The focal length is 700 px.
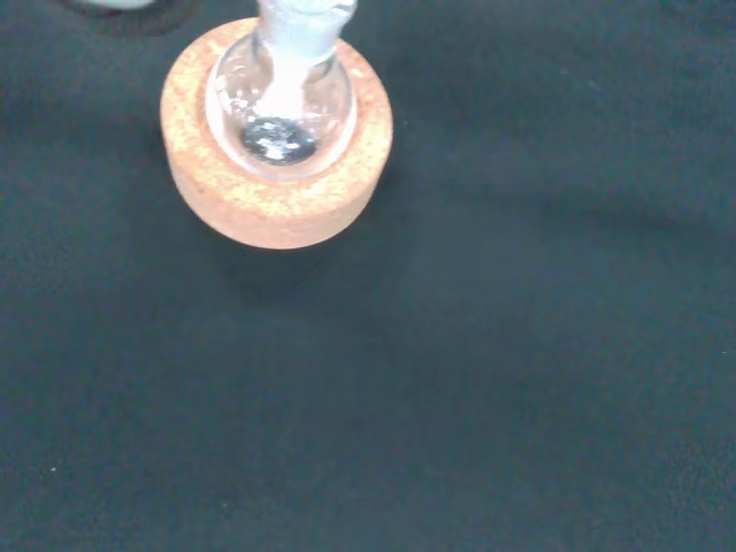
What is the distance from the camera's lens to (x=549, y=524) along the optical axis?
0.800 ft

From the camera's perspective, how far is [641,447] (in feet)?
0.851

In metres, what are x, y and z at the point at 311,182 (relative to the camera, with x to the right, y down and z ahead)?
(-0.020, -0.032, 0.234)

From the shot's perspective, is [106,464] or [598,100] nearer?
[106,464]

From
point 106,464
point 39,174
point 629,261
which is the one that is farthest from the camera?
point 629,261

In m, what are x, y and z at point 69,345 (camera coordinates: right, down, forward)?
(-0.099, 0.023, 0.232)

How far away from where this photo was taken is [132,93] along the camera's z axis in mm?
264

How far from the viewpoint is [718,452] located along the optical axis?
265 mm

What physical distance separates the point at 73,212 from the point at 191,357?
0.066m

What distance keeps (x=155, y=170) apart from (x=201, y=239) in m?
0.031

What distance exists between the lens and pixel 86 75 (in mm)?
263

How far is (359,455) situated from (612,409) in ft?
0.318

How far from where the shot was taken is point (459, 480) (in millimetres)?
243

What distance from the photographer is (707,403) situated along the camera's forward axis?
27.0cm

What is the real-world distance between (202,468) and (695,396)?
0.183 m

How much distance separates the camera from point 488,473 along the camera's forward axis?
0.805ft

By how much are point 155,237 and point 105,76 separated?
0.220 feet

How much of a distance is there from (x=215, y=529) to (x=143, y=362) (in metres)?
0.059

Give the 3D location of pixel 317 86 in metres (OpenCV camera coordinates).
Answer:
(-0.017, -0.061, 0.224)

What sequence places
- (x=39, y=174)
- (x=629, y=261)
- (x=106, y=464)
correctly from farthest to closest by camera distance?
(x=629, y=261)
(x=39, y=174)
(x=106, y=464)

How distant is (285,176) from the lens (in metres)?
0.232

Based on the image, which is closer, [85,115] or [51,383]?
[51,383]

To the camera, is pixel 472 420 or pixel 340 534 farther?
pixel 472 420
